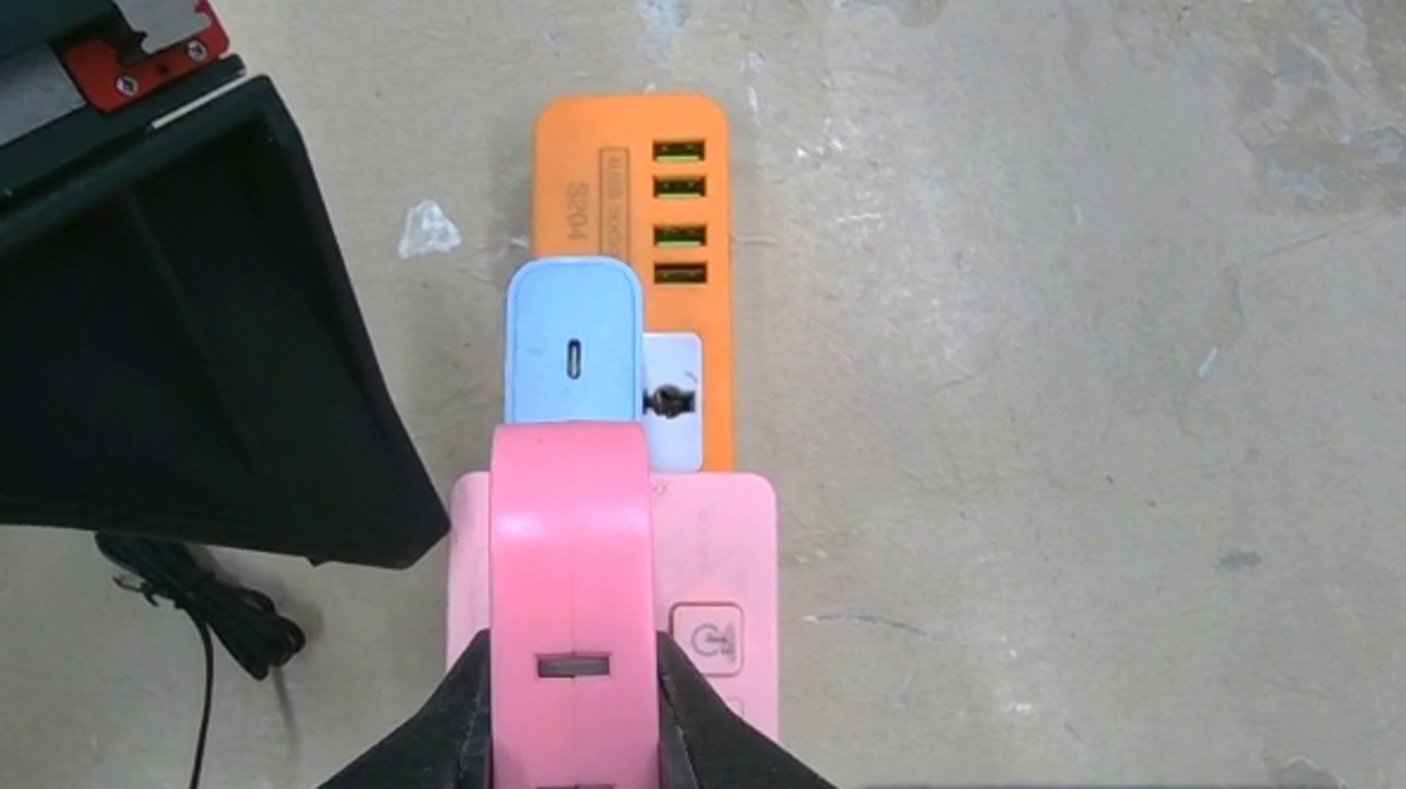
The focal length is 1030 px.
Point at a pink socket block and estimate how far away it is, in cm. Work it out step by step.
Position in the image: (567, 491)
Endpoints: (494, 724), (658, 719)
Apparent size = √((658 − 494)² + (724 − 719)²) = 164 px
Physical size ≈ 1.6 cm
Depth = focal length × physical size ÷ apparent size = 1030 × 1.6 ÷ 164 = 10.0 cm
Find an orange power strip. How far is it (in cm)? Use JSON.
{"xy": [631, 183], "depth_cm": 25.3}
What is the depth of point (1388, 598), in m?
0.266
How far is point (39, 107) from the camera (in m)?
0.114
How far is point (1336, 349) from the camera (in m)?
0.274
